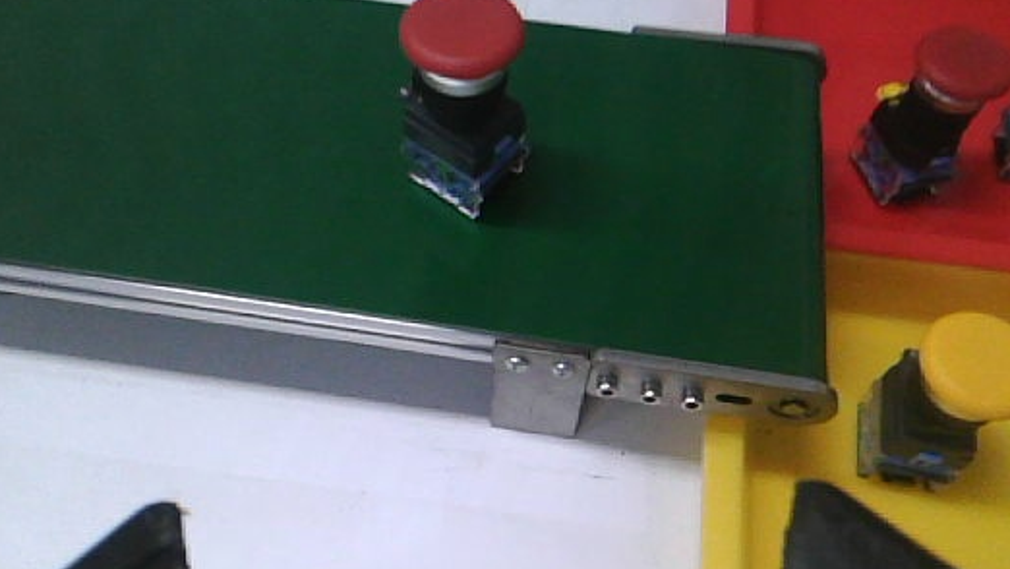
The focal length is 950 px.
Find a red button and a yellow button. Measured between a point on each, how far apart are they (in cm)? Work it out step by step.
Red button: pixel (461, 31), depth ≈ 29.3 cm
Yellow button: pixel (981, 370), depth ≈ 30.1 cm
Gap across the image ≈ 19.4 cm
Depth gap = 30.1 - 29.3 = 0.8 cm
Straight-line distance = √(gap across the image² + depth gap²) = √(19.4² + 0.8²) = 19.4 cm
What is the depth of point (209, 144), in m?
0.356
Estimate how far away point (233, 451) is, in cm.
37.1
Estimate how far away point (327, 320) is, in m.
0.323
